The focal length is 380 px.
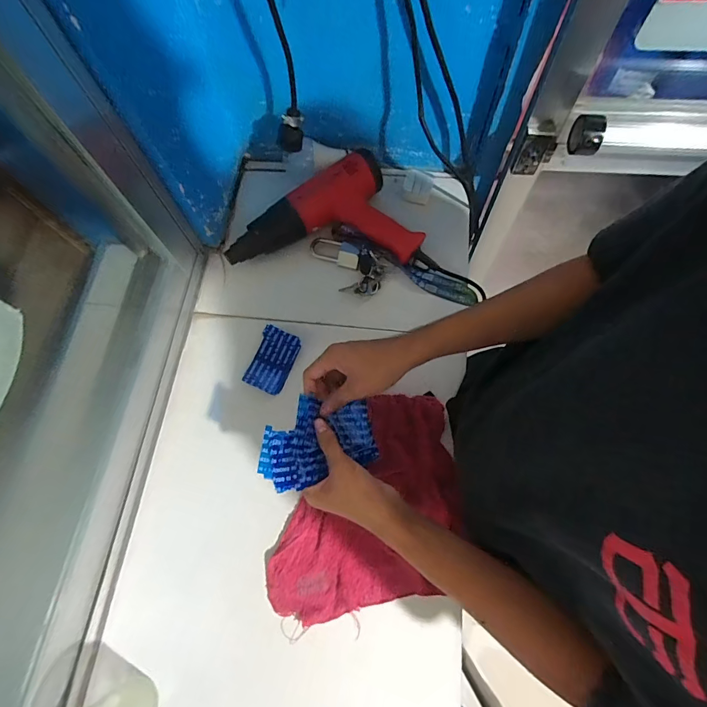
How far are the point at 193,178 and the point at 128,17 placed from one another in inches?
6.67

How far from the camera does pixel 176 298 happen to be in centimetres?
56.2

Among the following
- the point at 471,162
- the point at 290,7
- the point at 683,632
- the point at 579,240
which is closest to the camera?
the point at 683,632

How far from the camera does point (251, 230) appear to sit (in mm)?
569

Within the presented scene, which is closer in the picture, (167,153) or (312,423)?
(312,423)

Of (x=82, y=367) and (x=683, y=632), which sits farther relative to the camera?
(x=82, y=367)

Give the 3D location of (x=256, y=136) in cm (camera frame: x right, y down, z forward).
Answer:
(-16.4, -36.7, 64.2)

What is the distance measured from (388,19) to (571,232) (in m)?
1.347

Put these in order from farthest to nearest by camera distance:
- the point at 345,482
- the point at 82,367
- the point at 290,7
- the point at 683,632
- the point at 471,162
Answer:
1. the point at 471,162
2. the point at 82,367
3. the point at 290,7
4. the point at 345,482
5. the point at 683,632

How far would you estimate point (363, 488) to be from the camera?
0.383 metres

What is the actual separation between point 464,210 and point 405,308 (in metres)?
0.214

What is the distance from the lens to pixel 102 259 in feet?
2.015

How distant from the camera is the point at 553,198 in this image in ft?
5.281

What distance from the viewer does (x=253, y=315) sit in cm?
57.7

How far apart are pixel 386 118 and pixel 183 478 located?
2.041 feet

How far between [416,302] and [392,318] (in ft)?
0.146

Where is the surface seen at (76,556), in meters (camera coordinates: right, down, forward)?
(-0.329, 0.242, 0.451)

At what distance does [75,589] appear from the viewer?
1.443 ft

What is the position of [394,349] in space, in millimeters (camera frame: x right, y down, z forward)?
(43, -4, 400)

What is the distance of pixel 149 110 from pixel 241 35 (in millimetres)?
177

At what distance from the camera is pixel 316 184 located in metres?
0.575

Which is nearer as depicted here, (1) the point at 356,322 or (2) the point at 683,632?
(2) the point at 683,632

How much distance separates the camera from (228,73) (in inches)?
21.30
